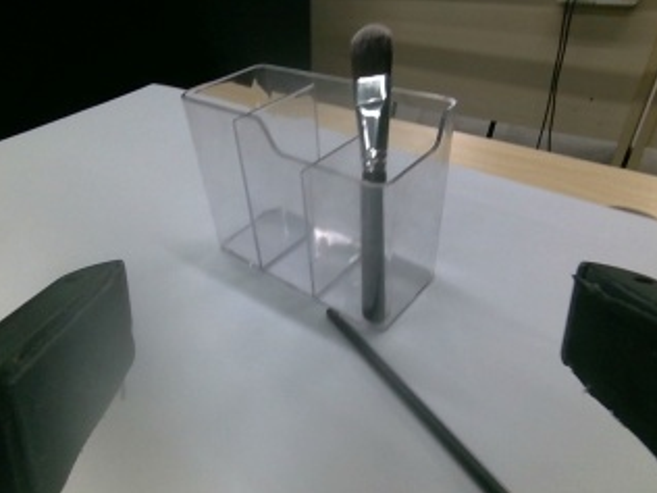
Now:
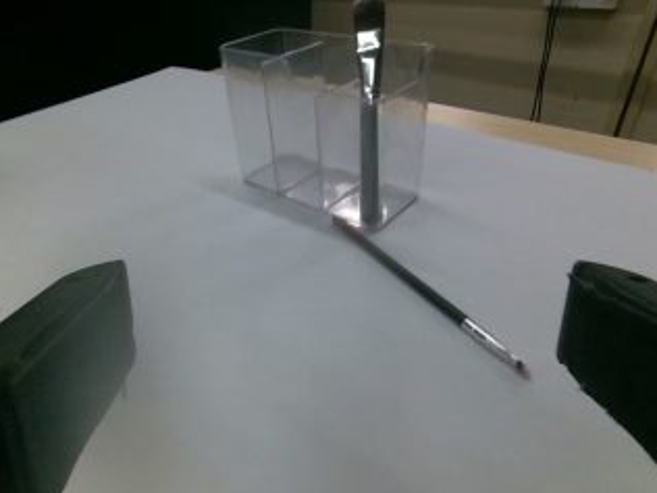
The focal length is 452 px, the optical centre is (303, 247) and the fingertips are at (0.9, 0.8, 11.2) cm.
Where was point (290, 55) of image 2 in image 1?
[271, 107]
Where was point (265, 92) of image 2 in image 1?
[239, 157]
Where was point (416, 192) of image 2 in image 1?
[430, 274]
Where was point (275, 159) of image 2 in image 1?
[254, 220]
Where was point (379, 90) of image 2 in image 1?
[385, 155]
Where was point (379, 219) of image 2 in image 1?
[384, 315]
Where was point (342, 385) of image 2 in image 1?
out of view
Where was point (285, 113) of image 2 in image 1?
[265, 177]
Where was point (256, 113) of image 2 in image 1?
[231, 173]
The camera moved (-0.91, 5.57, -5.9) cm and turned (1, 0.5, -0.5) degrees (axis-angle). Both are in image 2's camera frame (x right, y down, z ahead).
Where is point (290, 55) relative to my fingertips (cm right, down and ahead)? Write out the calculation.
Same point in image 1: (271, 107)
Lens distortion: small
With the camera's turn undone = (271, 107) rotated by (-1, -0.5, 0.5) degrees = (268, 115)
Parallax in y = 115 - 55 = 60 px
Pixels from centre = 115 - 247 = -132 px
Depth = (focal length * move down - pixels from centre * move ahead) / parallax = (452 * 5.57 - (-132) * (-5.9)) / 60 = (2517.64 - 778.8) / 60 = 1738.84 / 60 = 29.0 cm
Right of the camera = (x - centre x) * depth / focal length = (290 - 303) * 29.0 / 452 = -0.8 cm
Down from the camera = (y - centre y) * depth / focal length = (55 - 247) * 29.0 / 452 = -12.3 cm
From the fingertips = (right, down, depth) - fingertips = (-0.8, -12.3, 29.0) - (0.9, 0.8, 11.2) = (-1.7, -13.1, 17.8) cm
If I closed now, would that point be between the fingertips? no
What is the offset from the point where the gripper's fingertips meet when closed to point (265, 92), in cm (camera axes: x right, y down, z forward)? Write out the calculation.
Same point in image 1: (239, 157)
Lens distortion: small
With the camera's turn undone = (239, 157) rotated by (-1, -0.5, 0.5) degrees = (236, 164)
Parallax in y = 164 - 92 = 72 px
Pixels from centre = 164 - 247 = -83 px
Depth = (focal length * move down - pixels from centre * move ahead) / parallax = (452 * 5.57 - (-83) * (-5.9)) / 72 = (2517.64 - 489.7) / 72 = 2027.94 / 72 = 28.2 cm
Right of the camera = (x - centre x) * depth / focal length = (265 - 303) * 28.2 / 452 = -2.4 cm
Down from the camera = (y - centre y) * depth / focal length = (92 - 247) * 28.2 / 452 = -9.7 cm
From the fingertips = (right, down, depth) - fingertips = (-2.4, -9.7, 28.2) - (0.9, 0.8, 11.2) = (-3.3, -10.5, 17.0) cm
If I closed now, would that point be between the fingertips? no
